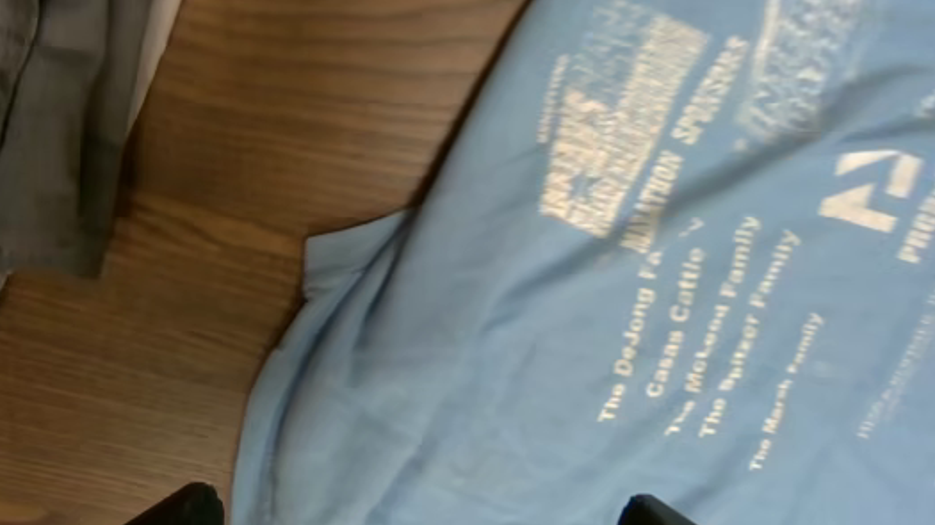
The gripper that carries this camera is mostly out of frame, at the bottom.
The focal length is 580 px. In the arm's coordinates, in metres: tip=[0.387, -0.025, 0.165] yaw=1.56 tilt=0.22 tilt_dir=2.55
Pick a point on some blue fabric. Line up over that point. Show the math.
Blue fabric: at (665, 312)
Going straight down, the gripper lands at: (375, 284)
Error right in the picture: about 0.138 m
Error up in the picture: about -0.016 m
Picture right, in the arm's axes = (cos(yaw), sin(yaw)) = (cos(1.56), sin(1.56)) = (0.011, 1.000)
Picture up, in the arm's axes = (-sin(yaw), cos(yaw)) = (-1.000, 0.011)
Move = error right * picture right + error up * picture up = 0.138 * (0.011, 1.000) + (-0.016) * (-1.000, 0.011) = (0.018, 0.138) m
Target = tip + move = (0.387, -0.025) + (0.018, 0.138) = (0.405, 0.113) m
Length of the move = sqrt(0.018^2 + 0.138^2) = 0.139 m
Lined up already (within 0.02 m)? 0.139 >= 0.02, so no
